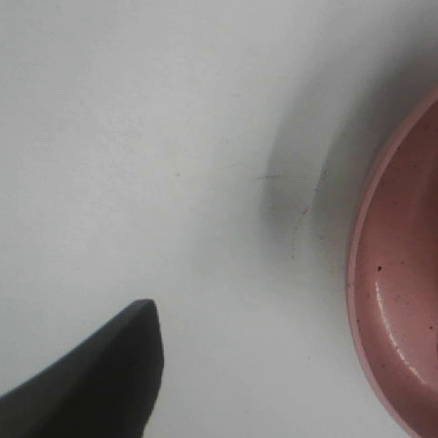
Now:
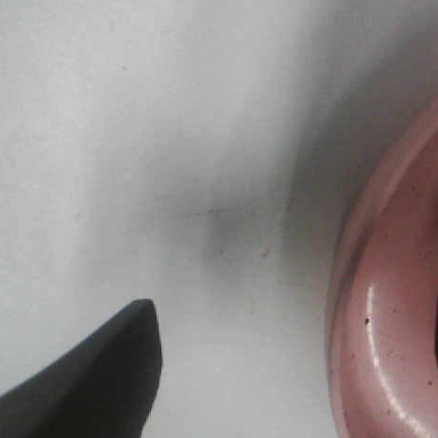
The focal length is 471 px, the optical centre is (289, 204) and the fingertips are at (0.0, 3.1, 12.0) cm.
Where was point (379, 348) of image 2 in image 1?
[388, 293]
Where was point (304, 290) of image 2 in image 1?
[332, 242]
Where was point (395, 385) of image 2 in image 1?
[402, 326]
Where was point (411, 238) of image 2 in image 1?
[414, 203]
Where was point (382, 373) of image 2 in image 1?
[391, 314]
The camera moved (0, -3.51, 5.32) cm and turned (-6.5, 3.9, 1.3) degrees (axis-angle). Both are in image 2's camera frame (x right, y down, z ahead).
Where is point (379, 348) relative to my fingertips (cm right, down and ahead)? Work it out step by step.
Same point in image 1: (388, 293)
Lens distortion: small
With the camera's turn undone = (388, 293) rotated by (6.5, -3.9, -1.3) degrees = (355, 236)
Disparity in y = 236 - 348 = -112 px
Pixels from centre = 236 - 204 = 32 px
Depth = (focal length * move down - pixels from centre * move ahead) / disparity = (471 * (-3.51) - 32 * 5.32) / (-112) = (-1653.21 - 170.24) / (-112) = -1823.45 / (-112) = 16.3 cm
Right of the camera = (x - centre x) * depth / focal length = (379 - 289) * 16.3 / 471 = 3.1 cm
Down from the camera = (y - centre y) * depth / focal length = (348 - 204) * 16.3 / 471 = 5.0 cm
Offset = (right, down, depth) - fingertips = (3.1, 5.0, 16.3) - (0.0, 3.1, 12.0) = (3.1, 1.9, 4.3) cm
Between the fingers? no
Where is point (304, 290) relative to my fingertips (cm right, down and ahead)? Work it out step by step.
Same point in image 1: (332, 242)
Lens distortion: small
With the camera's turn undone = (332, 242) rotated by (6.5, -3.9, -1.3) degrees = (300, 188)
Disparity in y = 188 - 290 = -102 px
Pixels from centre = 188 - 204 = -16 px
Depth = (focal length * move down - pixels from centre * move ahead) / disparity = (471 * (-3.51) - (-16) * 5.32) / (-102) = (-1653.21 - (-85.12)) / (-102) = -1568.09 / (-102) = 15.4 cm
Right of the camera = (x - centre x) * depth / focal length = (304 - 289) * 15.4 / 471 = 0.5 cm
Down from the camera = (y - centre y) * depth / focal length = (290 - 204) * 15.4 / 471 = 2.8 cm
Offset = (right, down, depth) - fingertips = (0.5, 2.8, 15.4) - (0.0, 3.1, 12.0) = (0.5, -0.3, 3.4) cm
Between the fingers? no
